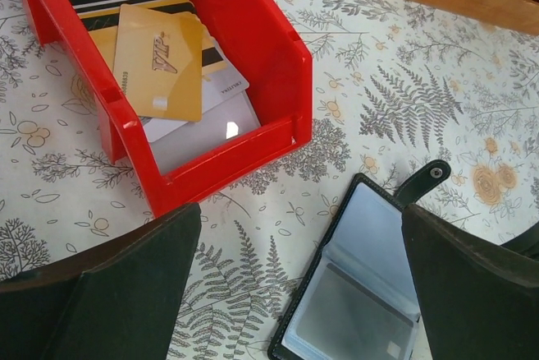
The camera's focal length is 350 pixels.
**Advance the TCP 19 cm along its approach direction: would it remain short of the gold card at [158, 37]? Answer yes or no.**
No.

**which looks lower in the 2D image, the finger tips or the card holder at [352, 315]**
The card holder at [352, 315] is lower in the 2D image.

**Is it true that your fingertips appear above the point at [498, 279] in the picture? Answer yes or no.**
Yes.

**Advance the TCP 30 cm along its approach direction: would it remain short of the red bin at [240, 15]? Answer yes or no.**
No.

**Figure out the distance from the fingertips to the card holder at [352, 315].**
13.5 cm away.

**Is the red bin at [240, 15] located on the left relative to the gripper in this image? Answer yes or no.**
Yes.

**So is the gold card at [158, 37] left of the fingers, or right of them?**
Easy: left.

